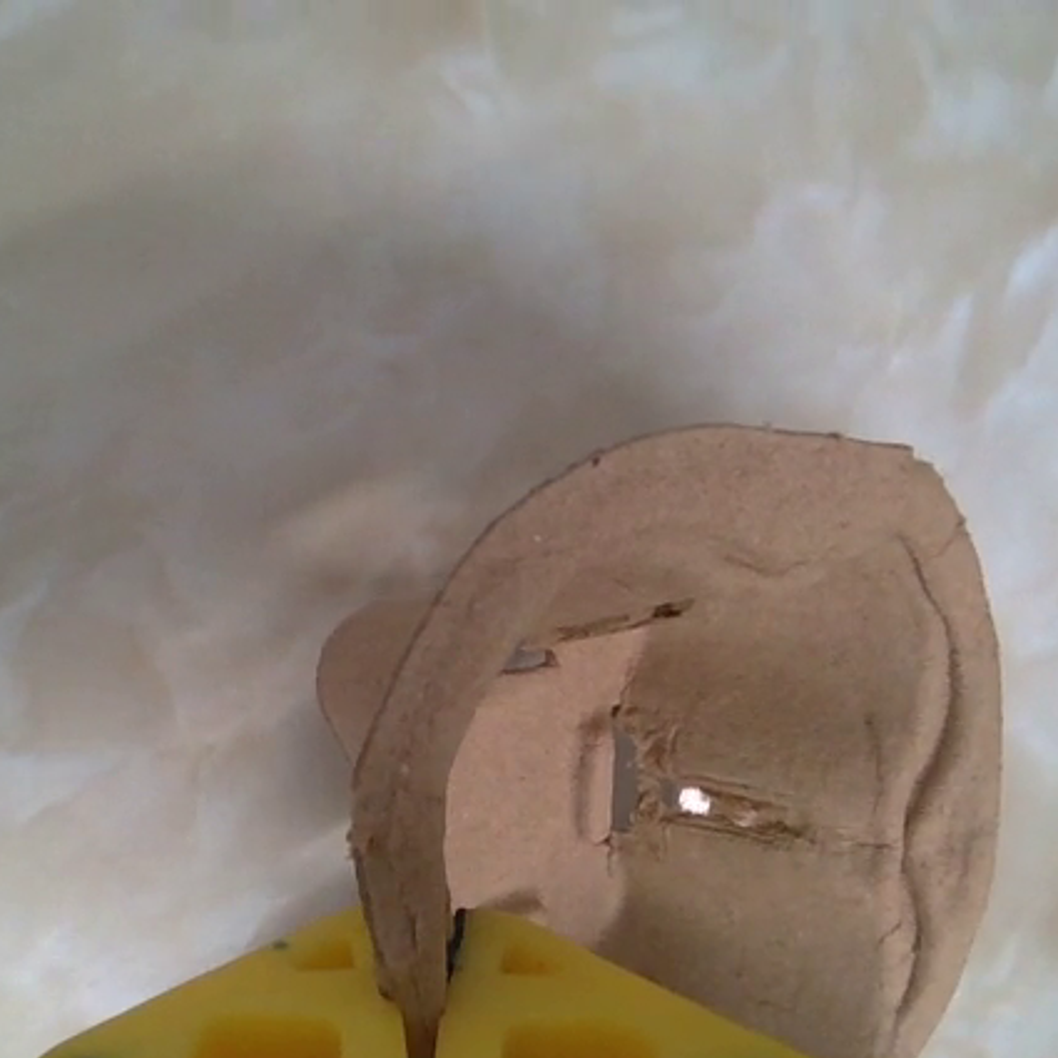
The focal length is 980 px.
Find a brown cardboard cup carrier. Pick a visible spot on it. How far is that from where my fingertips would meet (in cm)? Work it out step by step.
Where the fingertips would meet: at (427, 963), depth ≈ 9.4 cm
Brown cardboard cup carrier: at (680, 723), depth ≈ 13.9 cm
Ahead = object depth − fingertip depth = 13.9 − 9.4 = 4.5 cm
Right of the fingertips ≈ 3.6 cm
Down from the fingertips ≈ -1.8 cm
Distance = √(ahead² + right² + down²) = √(4.5² + 3.6² + (-1.8)²) = 6.0 cm
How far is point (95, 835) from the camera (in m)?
0.15
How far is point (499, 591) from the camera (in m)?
0.08
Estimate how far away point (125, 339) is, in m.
0.14
